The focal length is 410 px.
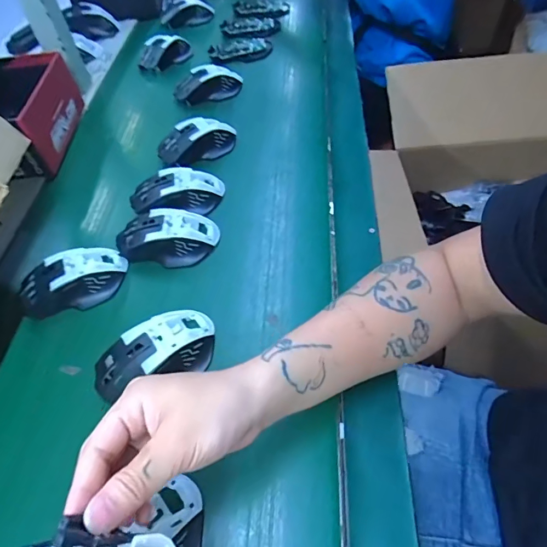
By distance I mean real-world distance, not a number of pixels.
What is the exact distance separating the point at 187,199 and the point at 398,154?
0.443 m

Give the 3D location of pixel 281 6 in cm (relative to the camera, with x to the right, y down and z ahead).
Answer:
(1.7, -54.4, 84.1)

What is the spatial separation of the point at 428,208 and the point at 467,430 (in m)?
0.456

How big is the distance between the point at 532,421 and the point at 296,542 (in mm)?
314

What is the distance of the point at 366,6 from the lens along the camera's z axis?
2.831 ft

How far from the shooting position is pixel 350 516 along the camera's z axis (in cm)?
31.4

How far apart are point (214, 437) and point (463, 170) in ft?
2.480

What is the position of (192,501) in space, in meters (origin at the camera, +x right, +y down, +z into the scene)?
(-0.063, 0.176, 0.318)

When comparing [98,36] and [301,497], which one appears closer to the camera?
[301,497]

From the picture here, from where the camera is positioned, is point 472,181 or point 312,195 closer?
point 312,195

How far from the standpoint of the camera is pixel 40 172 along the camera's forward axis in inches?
22.72

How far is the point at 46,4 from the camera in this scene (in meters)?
0.599

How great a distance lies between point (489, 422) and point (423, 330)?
233 millimetres

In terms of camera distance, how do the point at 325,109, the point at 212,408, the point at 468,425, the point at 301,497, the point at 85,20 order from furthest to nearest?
the point at 85,20 > the point at 325,109 > the point at 468,425 > the point at 301,497 > the point at 212,408

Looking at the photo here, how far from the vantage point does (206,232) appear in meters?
0.484

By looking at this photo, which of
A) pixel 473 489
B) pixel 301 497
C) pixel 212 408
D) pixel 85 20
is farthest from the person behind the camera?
pixel 85 20

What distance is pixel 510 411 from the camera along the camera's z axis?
1.578ft

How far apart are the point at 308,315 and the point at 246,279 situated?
83 millimetres

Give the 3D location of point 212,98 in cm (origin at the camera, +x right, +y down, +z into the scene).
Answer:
(-9.7, -27.8, 65.7)

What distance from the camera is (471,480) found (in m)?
0.423

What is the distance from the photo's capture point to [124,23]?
0.854 m

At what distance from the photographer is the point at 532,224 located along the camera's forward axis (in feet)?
0.875

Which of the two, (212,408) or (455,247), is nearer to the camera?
(212,408)
